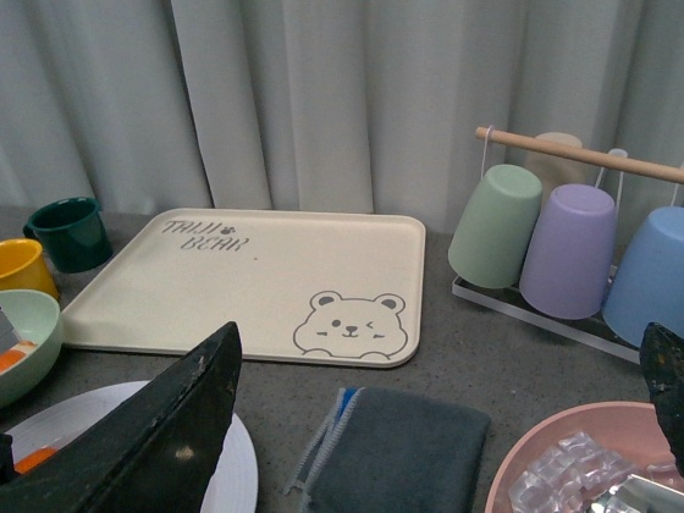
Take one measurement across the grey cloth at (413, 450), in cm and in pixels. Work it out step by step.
Actual span ≈ 13.7 cm
Edges: (305, 450), (481, 450)
Span in the image = 481 - 305 = 176 px
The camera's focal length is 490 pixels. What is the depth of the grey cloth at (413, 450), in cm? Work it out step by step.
Depth = focal length · actual span / span in the image = 490 · 13.7 / 176 = 38.1 cm
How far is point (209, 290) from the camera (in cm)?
56.8
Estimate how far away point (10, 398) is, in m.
0.42
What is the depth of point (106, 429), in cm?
6.9
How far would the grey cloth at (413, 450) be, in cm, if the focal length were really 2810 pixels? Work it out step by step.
Depth = focal length · actual span / span in the image = 2810 · 13.7 / 176 = 218.7 cm
